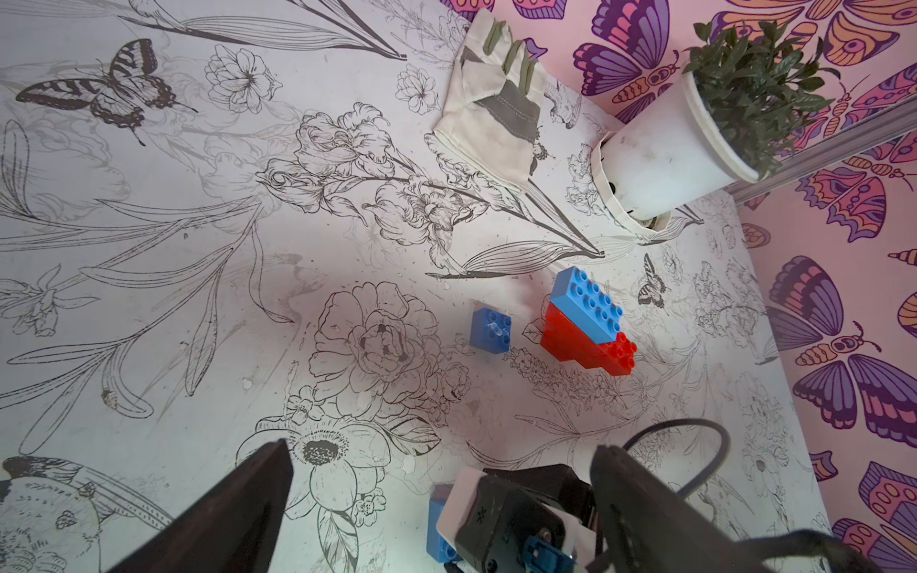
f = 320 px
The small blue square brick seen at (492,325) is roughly 3.6 centimeters across.
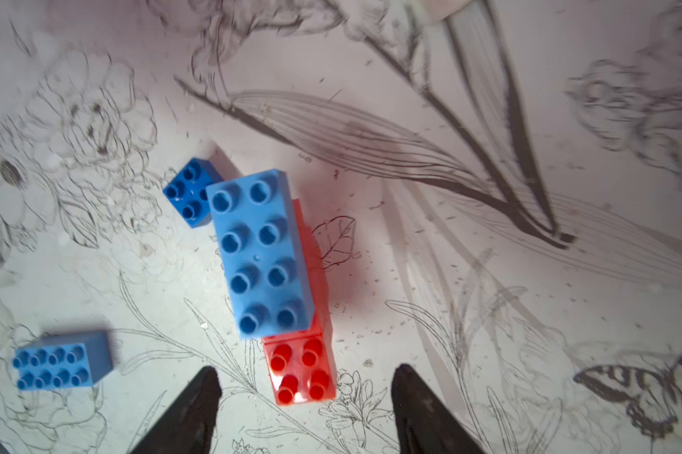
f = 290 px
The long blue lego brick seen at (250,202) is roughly 3.4 centimeters across.
